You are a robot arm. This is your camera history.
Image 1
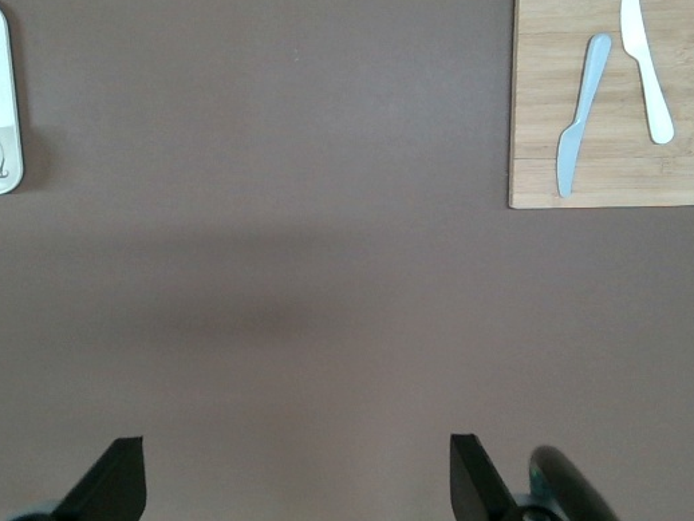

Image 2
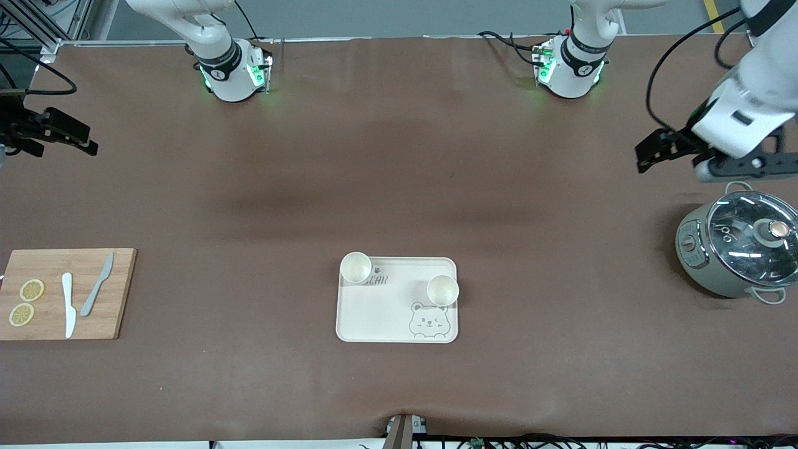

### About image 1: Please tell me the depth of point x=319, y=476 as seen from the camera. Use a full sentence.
Measured from the camera, point x=319, y=476 is 67.7cm away.

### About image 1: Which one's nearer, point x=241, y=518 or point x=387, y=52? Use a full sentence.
Of point x=241, y=518 and point x=387, y=52, nearest the camera position is point x=387, y=52.

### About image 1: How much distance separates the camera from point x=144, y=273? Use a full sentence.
The distance from the camera to point x=144, y=273 is 62.5cm.

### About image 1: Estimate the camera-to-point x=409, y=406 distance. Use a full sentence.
From the lens, point x=409, y=406 is about 65.4cm away.

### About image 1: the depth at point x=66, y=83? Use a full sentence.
The distance between the lens and point x=66, y=83 is 58.1cm.

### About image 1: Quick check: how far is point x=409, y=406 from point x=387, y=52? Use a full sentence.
The distance of point x=409, y=406 from point x=387, y=52 is about 42.2cm.

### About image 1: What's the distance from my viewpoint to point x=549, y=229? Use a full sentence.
The estimated depth of point x=549, y=229 from the camera is 60.6cm.

